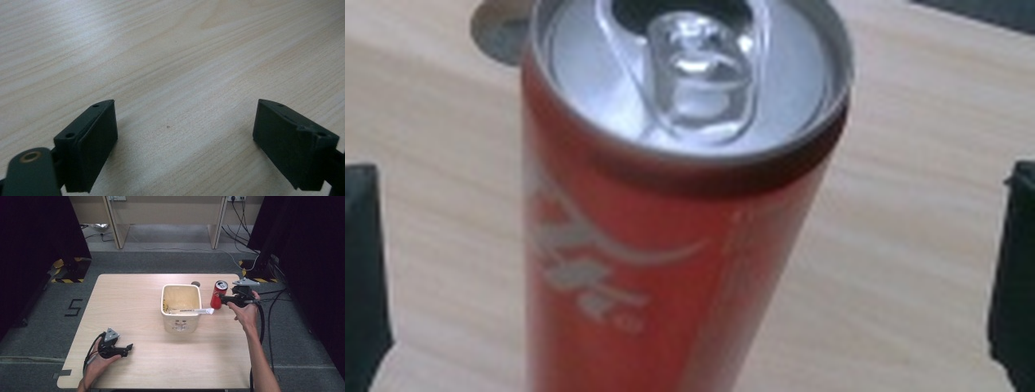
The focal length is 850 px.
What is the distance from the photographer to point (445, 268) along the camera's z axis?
0.273 metres

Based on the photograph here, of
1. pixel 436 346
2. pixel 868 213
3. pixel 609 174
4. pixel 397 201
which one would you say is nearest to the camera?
pixel 609 174

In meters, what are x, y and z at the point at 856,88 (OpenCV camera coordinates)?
(0.067, -0.044, 0.353)

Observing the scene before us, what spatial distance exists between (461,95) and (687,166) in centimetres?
21.1

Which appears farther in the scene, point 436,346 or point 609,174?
point 436,346

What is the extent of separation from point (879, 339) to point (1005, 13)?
4.236 ft

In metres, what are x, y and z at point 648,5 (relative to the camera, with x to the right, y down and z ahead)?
(-0.007, -0.033, 0.147)

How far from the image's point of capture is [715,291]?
15.5 cm

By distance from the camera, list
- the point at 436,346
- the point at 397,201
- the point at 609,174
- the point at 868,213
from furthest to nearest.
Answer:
the point at 868,213 > the point at 397,201 > the point at 436,346 > the point at 609,174

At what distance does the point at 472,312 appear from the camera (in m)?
0.266

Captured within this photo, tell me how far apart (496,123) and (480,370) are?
0.325 ft

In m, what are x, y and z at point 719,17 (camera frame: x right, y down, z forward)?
(0.005, -0.031, 0.148)

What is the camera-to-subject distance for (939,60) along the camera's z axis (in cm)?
37.0

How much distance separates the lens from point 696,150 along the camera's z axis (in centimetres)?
12.8

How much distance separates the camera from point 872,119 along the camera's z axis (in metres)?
0.343

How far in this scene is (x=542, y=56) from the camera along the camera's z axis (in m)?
0.134

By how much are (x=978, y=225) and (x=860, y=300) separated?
5.9 cm

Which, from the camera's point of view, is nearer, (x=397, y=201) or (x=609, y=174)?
(x=609, y=174)

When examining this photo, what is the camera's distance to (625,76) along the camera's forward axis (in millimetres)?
136

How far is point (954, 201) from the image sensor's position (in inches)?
12.74

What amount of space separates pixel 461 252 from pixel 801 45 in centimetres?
16.8

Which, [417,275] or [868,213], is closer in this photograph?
[417,275]

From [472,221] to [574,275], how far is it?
13.7cm
